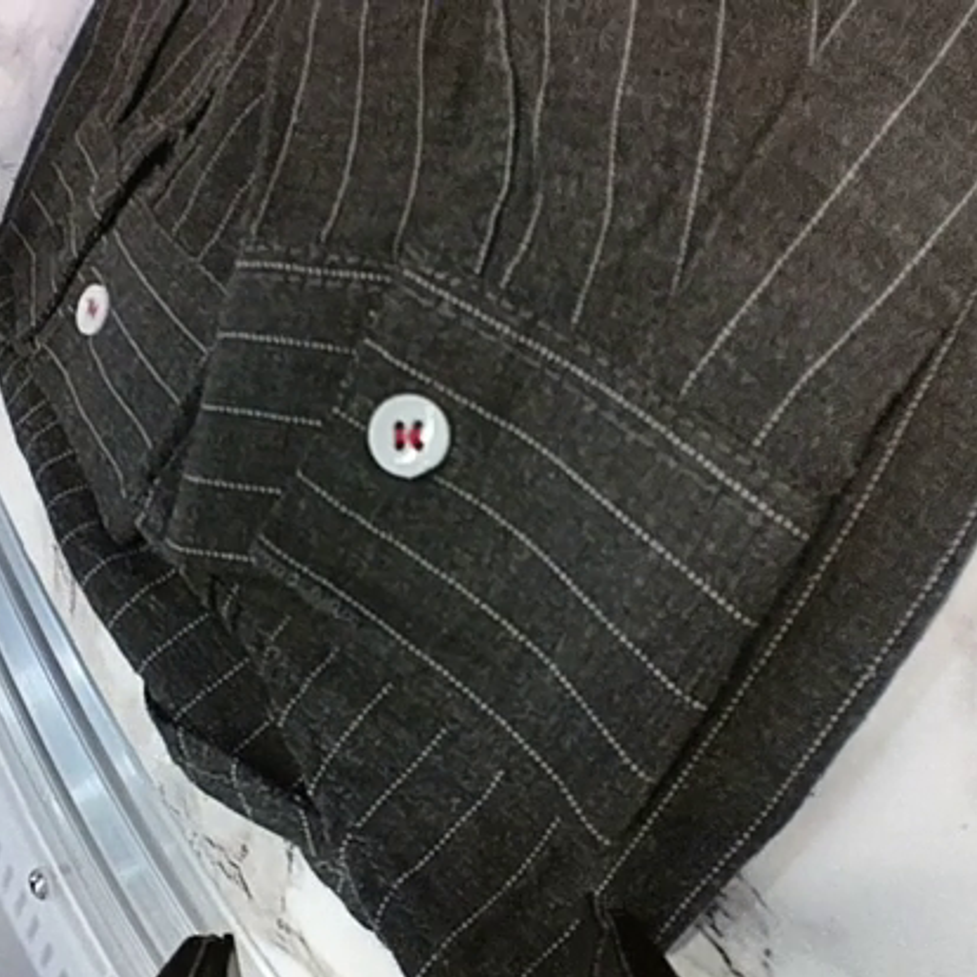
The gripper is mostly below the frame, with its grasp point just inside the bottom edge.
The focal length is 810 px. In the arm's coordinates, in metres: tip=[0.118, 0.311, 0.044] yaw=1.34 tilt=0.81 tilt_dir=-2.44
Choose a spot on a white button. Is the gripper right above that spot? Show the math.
White button: at (409, 425)
Where the gripper would land: (449, 933)
Gap right in the picture ≈ -0.008 m
Gap up in the picture ≈ 0.069 m
Picture right, in the arm's axes = (cos(yaw), sin(yaw)) = (cos(1.34), sin(1.34)) = (0.229, 0.973)
Picture up, in the arm's axes = (-sin(yaw), cos(yaw)) = (-0.973, 0.229)
Move = gap right · picture right + gap up · picture up = -0.008 · (0.229, 0.973) + 0.069 · (-0.973, 0.229) = (-0.069, 0.008) m
Target = tip + move = (0.118, 0.311) + (-0.069, 0.008) = (0.049, 0.319) m
Length of the move = √((-0.069)² + 0.008²) = 0.069 m
Lined up (within 0.02 m)? 0.069 ≥ 0.02, so no
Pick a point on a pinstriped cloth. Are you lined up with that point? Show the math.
Pinstriped cloth: at (735, 277)
Where the gripper would land: (449, 933)
Gap right in the picture ≈ 0.037 m
Gap up in the picture ≈ 0.084 m
Picture right, in the arm's axes = (cos(yaw), sin(yaw)) = (cos(1.34), sin(1.34)) = (0.229, 0.973)
Picture up, in the arm's axes = (-sin(yaw), cos(yaw)) = (-0.973, 0.229)
Move = gap right · picture right + gap up · picture up = 0.037 · (0.229, 0.973) + 0.084 · (-0.973, 0.229) = (-0.073, 0.055) m
Target = tip + move = (0.118, 0.311) + (-0.073, 0.055) = (0.045, 0.366) m
Length of the move = √((-0.073)² + 0.055²) = 0.091 m
Lined up (within 0.02 m)? 0.091 ≥ 0.02, so no
